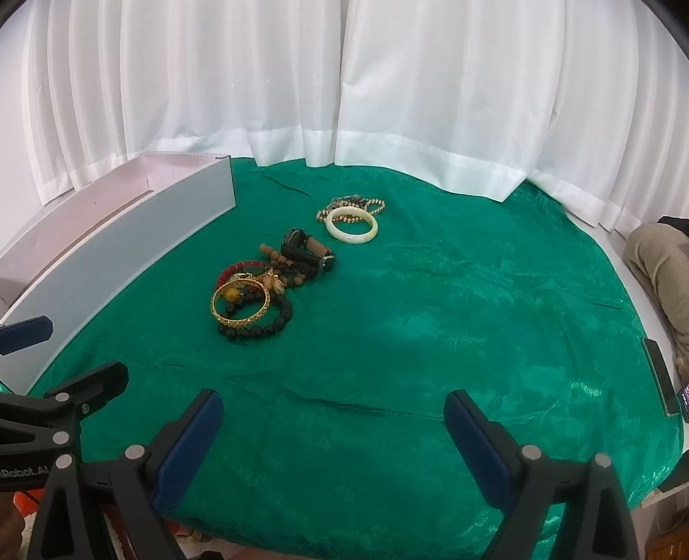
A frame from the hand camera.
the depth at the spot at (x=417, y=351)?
273 millimeters
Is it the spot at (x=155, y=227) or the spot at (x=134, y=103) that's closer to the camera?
the spot at (x=155, y=227)
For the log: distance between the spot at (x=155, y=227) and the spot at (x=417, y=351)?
395 millimeters
